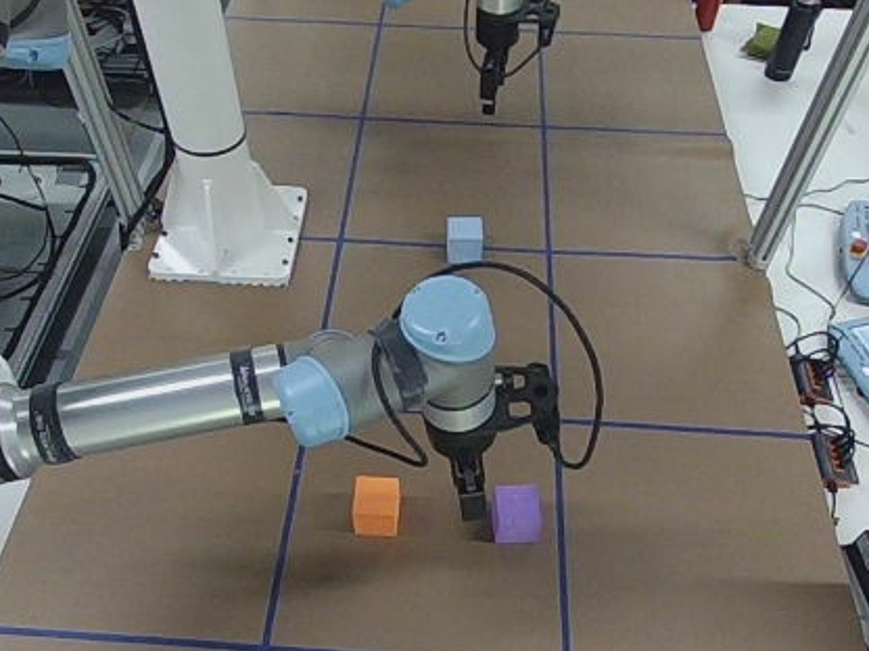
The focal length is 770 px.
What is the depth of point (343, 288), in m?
1.40
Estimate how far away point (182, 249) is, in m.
1.44
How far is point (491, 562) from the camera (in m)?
1.09
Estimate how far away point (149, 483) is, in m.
1.16
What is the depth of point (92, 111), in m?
1.25
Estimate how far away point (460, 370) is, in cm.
65.6
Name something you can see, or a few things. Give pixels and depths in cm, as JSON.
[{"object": "black water bottle", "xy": [796, 34], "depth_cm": 191.2}, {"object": "purple foam block", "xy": [517, 508], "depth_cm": 107.2}, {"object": "small electronics board", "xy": [830, 430], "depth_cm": 129.9}]
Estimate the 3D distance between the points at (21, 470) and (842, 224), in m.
1.64
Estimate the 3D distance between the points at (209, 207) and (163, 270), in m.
0.15
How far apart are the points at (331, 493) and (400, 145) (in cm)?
87.2
